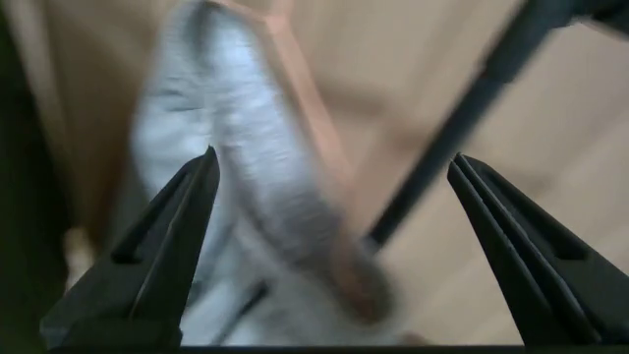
Input: What's the distance from my viewpoint to point (388, 42)? A rough figure will do. Reply in plain English.
Output: Somewhere near 33 cm.
Input: Which is nearest the camera out of point (360, 34) and point (602, 77)? Reply in plain English.
Output: point (360, 34)
Input: distance from camera to point (591, 109)? A rough figure will do. Reply in plain English.
Output: Its depth is about 41 cm.
